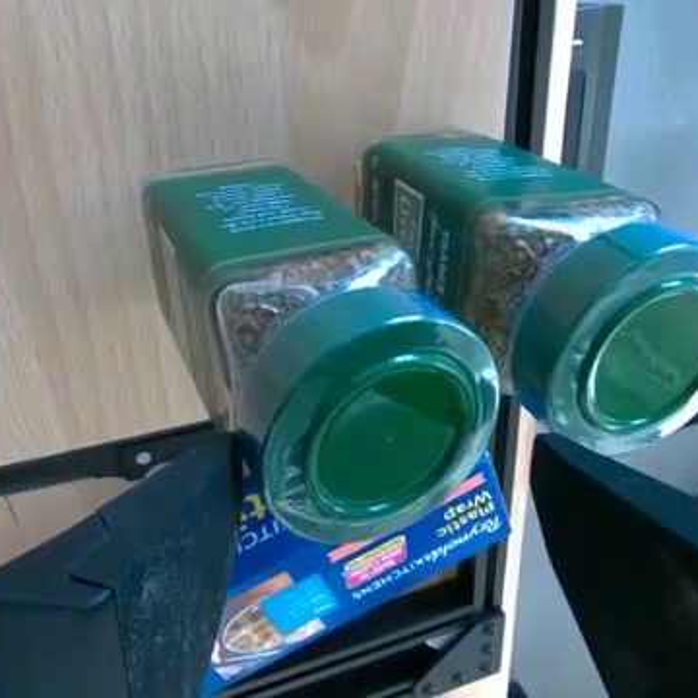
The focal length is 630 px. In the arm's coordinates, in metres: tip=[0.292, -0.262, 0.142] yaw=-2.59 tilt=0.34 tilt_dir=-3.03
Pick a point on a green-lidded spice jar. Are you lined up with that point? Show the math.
Green-lidded spice jar: pixel (602, 299)
Spot straight below the gripper: (391, 459)
Error right in the image ≈ 0.034 m
Error up in the image ≈ 0.027 m
Image right, in the arm's axes = (cos(yaw), sin(yaw)) = (cos(-2.59), sin(-2.59)) = (-0.852, -0.524)
Image up, in the arm's axes = (-sin(yaw), cos(yaw)) = (0.524, -0.852)
Move = error right × image right + error up × image up = 0.034 × (-0.852, -0.524) + 0.027 × (0.524, -0.852) = (-0.015, -0.041) m
Goal = tip + move = (0.292, -0.262) + (-0.015, -0.041) = (0.277, -0.303) m
Distance to move = √((-0.015)² + (-0.041)²) = 0.044 m
Lined up (within 0.02 m)? 0.044 ≥ 0.02, so no
